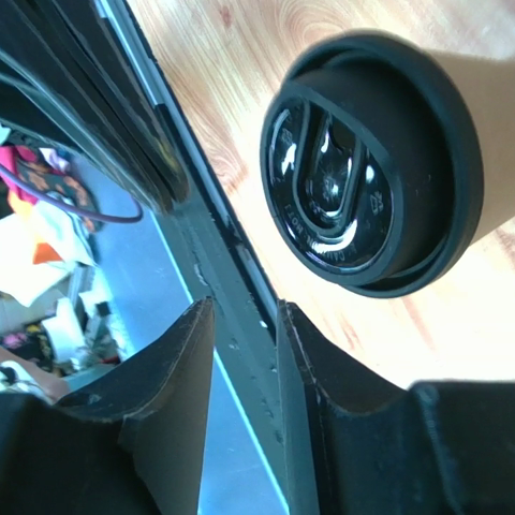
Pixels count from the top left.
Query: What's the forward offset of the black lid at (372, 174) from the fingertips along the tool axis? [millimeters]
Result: 20 mm
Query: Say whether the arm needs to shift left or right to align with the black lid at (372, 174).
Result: right
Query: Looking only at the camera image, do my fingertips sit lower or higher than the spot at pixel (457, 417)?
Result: higher
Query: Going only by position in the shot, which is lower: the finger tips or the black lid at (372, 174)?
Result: the finger tips
